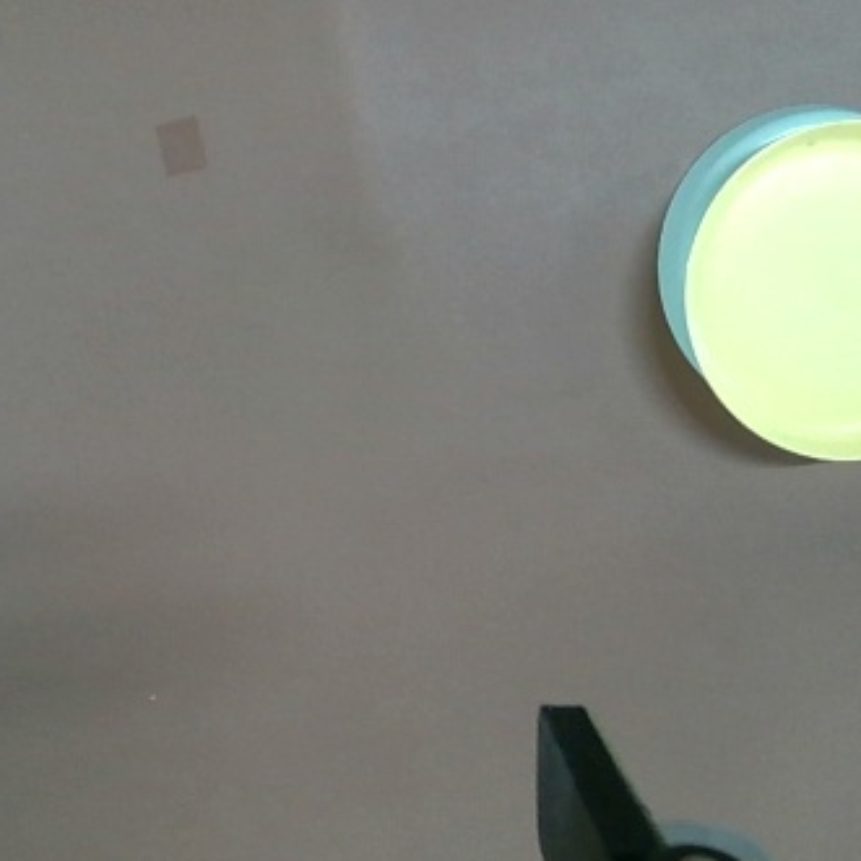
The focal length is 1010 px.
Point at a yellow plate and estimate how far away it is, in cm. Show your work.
Pixel: (851, 269)
Endpoints: (853, 123), (853, 459)
Apparent size = 459 - 123 = 336 px
True size ≈ 18.7 cm
Distance = focal length × true size / apparent size = 1010 × 18.7 / 336 = 56.2 cm
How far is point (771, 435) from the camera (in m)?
0.56
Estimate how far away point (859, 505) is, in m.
0.58
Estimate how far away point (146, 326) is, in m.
0.57
